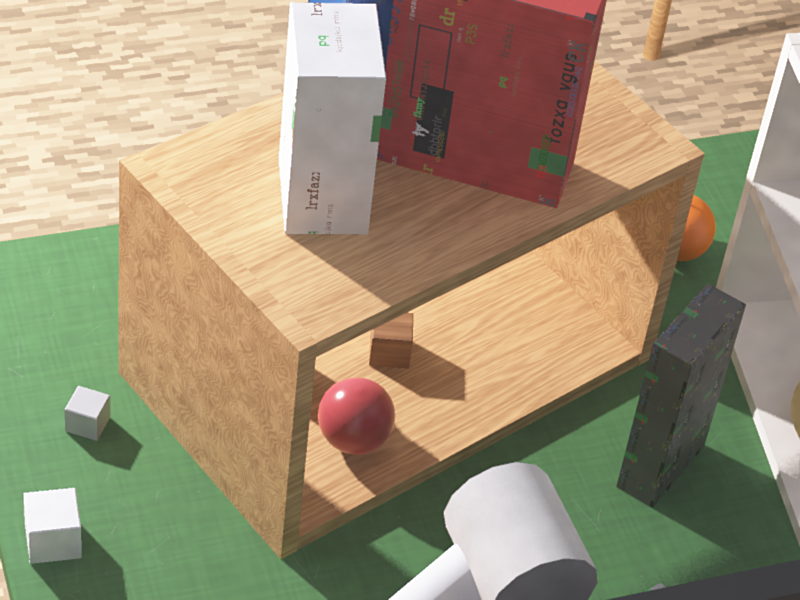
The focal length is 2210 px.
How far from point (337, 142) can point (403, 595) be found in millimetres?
471

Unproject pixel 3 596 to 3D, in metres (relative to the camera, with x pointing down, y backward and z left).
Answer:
(0.382, -2.840, 0.510)

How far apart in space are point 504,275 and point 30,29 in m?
1.75

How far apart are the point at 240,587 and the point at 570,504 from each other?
0.992ft

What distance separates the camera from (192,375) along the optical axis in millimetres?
1849

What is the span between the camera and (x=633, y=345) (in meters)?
2.04

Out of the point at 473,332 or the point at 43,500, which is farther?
the point at 473,332

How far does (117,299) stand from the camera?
2.04 metres

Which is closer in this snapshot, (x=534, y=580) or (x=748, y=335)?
(x=534, y=580)

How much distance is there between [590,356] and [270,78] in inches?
65.94

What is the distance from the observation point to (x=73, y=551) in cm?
182.3

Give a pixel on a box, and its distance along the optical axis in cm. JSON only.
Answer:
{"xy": [680, 394], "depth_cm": 182.3}

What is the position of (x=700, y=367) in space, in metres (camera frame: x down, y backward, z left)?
(0.056, -1.822, -0.248)

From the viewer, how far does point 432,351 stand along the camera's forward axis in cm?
201.1

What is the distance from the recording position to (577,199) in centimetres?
181.6

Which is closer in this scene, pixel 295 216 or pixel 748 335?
pixel 295 216

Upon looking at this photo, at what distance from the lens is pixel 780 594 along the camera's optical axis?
1.15m

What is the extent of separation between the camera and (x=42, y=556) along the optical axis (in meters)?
1.82
